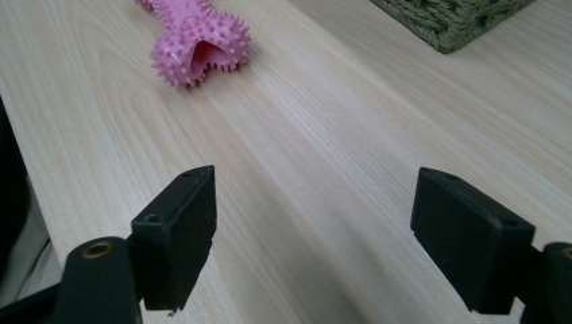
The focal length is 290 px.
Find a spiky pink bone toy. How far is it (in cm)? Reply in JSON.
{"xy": [203, 39], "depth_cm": 16.3}
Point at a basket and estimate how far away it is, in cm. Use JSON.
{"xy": [447, 23], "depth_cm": 16.4}
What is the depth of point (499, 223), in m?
0.064
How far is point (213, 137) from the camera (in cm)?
16.5
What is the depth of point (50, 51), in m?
0.207
